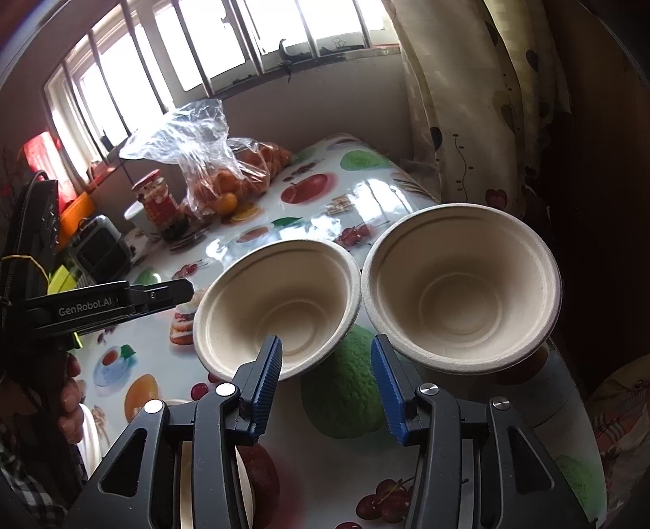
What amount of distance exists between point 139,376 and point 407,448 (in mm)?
281

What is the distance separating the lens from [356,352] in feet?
0.590

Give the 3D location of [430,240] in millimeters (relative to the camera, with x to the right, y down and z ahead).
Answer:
(83, -28, 182)

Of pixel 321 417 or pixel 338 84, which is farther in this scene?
pixel 338 84

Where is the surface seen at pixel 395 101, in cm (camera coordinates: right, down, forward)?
(18.5, -45.5, 51.5)

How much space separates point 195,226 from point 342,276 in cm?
37.0

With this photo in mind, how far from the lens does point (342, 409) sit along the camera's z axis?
154 mm

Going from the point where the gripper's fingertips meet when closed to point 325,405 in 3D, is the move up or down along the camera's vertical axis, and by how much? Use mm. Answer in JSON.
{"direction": "down", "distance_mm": 53}

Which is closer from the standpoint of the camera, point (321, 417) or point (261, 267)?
point (321, 417)

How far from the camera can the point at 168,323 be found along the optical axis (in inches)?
10.30

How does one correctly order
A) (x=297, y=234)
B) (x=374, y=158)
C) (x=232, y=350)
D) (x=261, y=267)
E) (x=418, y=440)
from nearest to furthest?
(x=418, y=440)
(x=232, y=350)
(x=261, y=267)
(x=297, y=234)
(x=374, y=158)

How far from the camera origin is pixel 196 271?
318 mm

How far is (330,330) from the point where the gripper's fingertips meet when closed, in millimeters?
59

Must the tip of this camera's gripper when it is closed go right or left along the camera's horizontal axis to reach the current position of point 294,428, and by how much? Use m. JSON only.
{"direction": "left", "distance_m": 0.022}

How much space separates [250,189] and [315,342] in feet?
1.024

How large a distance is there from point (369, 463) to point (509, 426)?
0.104 metres

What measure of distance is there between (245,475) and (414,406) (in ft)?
0.318

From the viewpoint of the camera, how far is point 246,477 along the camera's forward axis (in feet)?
0.311

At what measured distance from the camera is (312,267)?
0.206 m

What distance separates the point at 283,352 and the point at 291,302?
47mm

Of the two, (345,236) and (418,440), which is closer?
(418,440)

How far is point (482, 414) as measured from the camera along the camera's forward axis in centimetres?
6.3

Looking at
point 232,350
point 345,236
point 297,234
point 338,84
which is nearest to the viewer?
point 232,350

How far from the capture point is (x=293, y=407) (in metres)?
0.164

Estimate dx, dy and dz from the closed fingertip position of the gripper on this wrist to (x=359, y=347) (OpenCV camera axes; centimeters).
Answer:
(2.6, 1.6, 5.3)

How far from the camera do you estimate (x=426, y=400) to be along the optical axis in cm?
6.9

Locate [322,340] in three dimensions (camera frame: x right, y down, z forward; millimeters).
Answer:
(-1, 49, 187)
